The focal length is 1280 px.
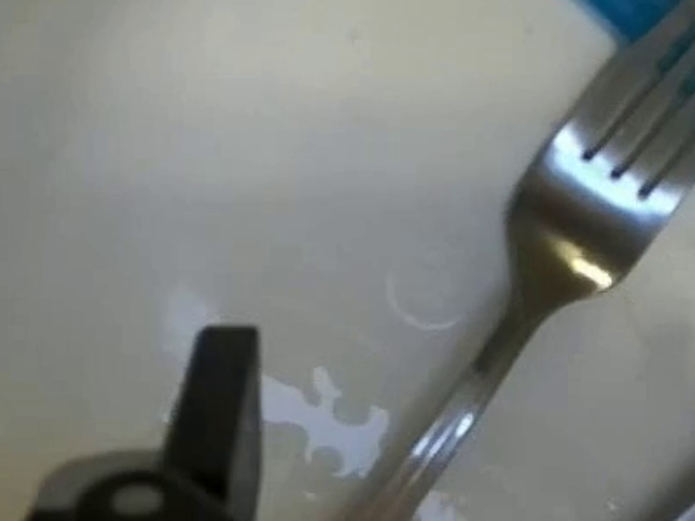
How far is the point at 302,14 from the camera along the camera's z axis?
23.5 centimetres

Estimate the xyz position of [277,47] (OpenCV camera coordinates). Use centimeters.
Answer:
(-1.3, -4.0, 23.7)

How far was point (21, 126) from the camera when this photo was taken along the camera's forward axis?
0.801 feet

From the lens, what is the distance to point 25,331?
25.5 centimetres

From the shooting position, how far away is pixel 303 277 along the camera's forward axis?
24.9cm

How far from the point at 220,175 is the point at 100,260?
0.030m

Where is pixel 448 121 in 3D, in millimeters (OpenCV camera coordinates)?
(19, -26, 239)

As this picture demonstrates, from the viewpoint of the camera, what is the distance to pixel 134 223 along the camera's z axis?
0.248m

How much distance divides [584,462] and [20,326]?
116 mm

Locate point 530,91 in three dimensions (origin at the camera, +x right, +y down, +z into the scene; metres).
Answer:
(0.034, -0.031, 0.237)

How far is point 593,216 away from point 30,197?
0.355ft

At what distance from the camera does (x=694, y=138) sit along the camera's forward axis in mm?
235

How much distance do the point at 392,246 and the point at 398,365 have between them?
0.079 feet

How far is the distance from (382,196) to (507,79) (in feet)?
0.106

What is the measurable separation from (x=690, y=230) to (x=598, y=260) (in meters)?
0.018

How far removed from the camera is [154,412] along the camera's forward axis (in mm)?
258

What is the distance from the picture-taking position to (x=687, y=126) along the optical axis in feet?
0.769

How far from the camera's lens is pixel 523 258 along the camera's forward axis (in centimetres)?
24.4
